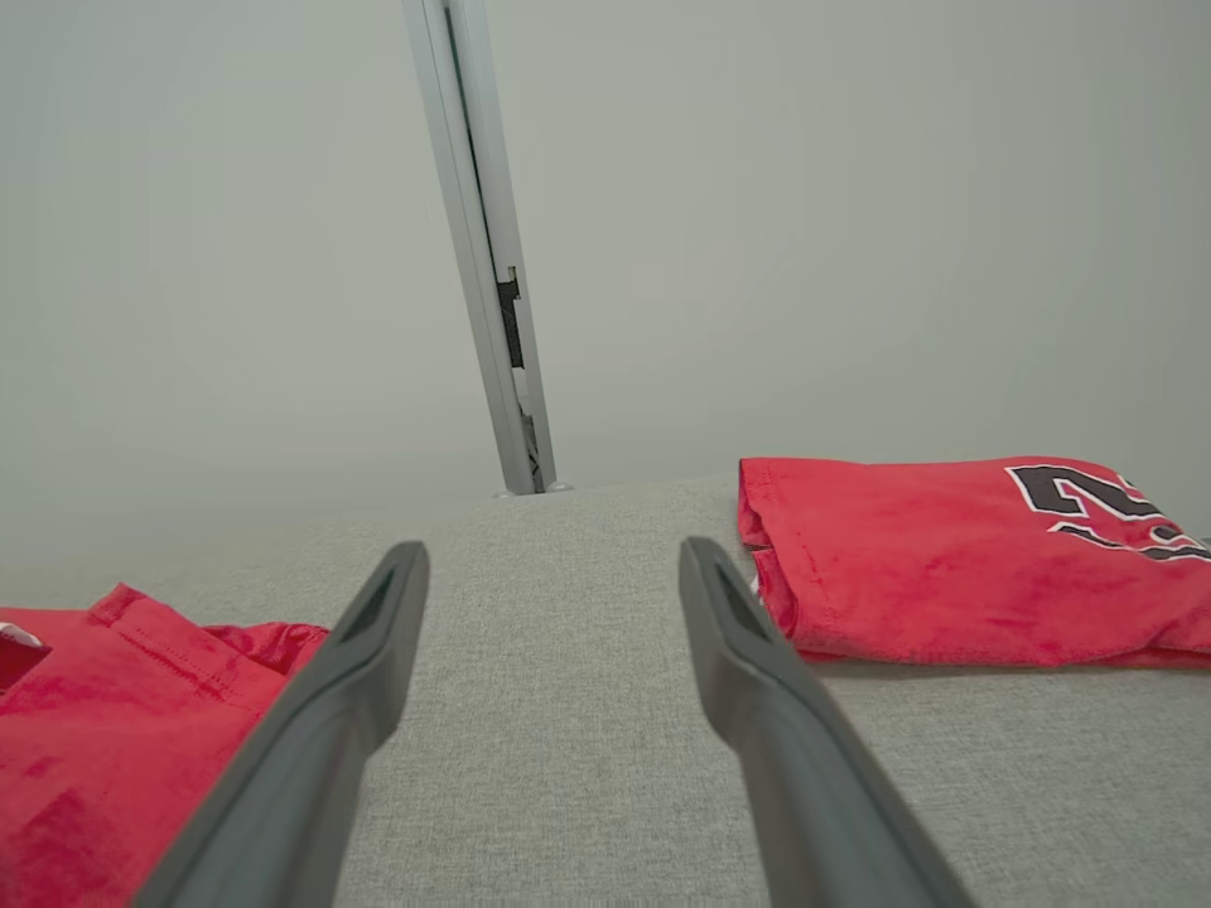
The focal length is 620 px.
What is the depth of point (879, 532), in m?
0.304
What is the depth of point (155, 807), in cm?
18.3
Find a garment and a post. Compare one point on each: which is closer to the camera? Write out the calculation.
Garment: at (30, 745), depth ≈ 19.4 cm
Post: at (485, 252), depth ≈ 67.1 cm
Depths: 19.4 < 67.1
Closer to the camera: garment
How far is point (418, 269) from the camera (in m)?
0.673
